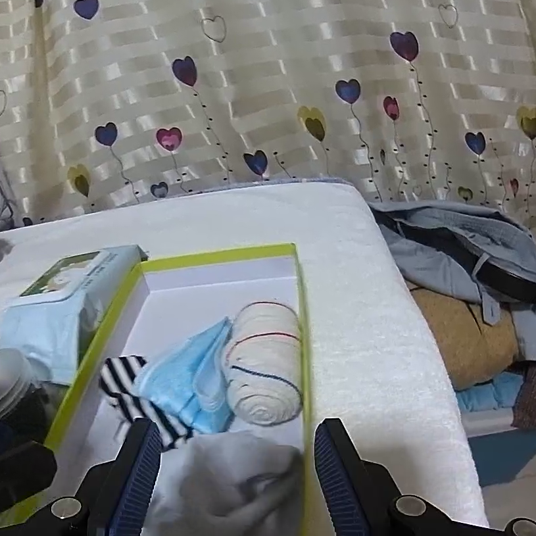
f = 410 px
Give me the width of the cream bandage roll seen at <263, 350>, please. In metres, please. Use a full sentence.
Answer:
The width across the cream bandage roll seen at <263, 350> works out to 0.043 m.
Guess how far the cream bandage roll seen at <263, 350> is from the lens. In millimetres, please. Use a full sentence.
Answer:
From where the picture was taken, the cream bandage roll seen at <263, 350> is about 227 mm away.
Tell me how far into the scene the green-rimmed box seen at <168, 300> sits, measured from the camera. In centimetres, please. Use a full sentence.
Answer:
From the viewpoint of this photo, the green-rimmed box seen at <168, 300> is 37.4 cm away.
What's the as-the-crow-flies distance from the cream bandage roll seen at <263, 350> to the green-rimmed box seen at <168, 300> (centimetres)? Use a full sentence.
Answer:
distance from the cream bandage roll seen at <263, 350> to the green-rimmed box seen at <168, 300> is roughly 17.0 cm
